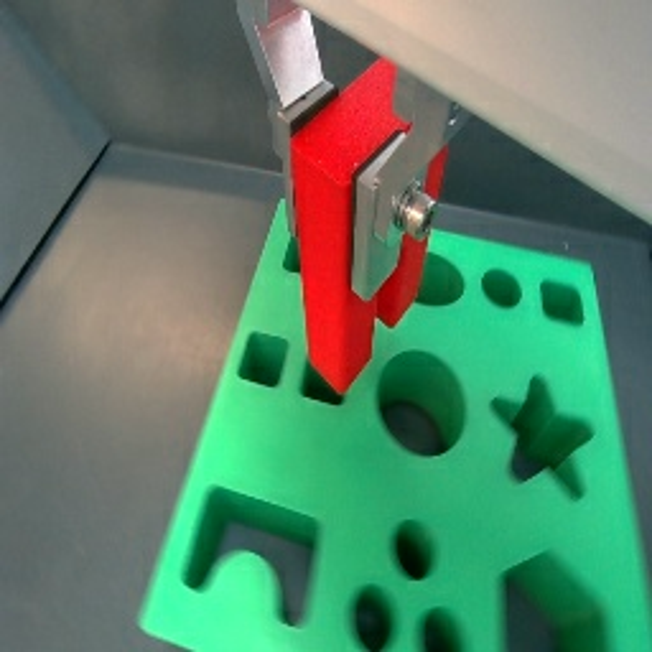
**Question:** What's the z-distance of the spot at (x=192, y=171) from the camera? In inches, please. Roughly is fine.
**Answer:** 16 inches

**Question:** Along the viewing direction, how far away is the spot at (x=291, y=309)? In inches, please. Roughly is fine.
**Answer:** 10 inches

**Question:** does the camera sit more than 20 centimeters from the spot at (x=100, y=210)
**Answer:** Yes

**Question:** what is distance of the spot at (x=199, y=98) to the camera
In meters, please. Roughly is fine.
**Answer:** 0.38 meters

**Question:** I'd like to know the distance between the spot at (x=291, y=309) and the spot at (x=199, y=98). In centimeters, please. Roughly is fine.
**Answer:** 22 centimeters

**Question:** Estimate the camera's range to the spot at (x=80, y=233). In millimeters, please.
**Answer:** 364 millimeters

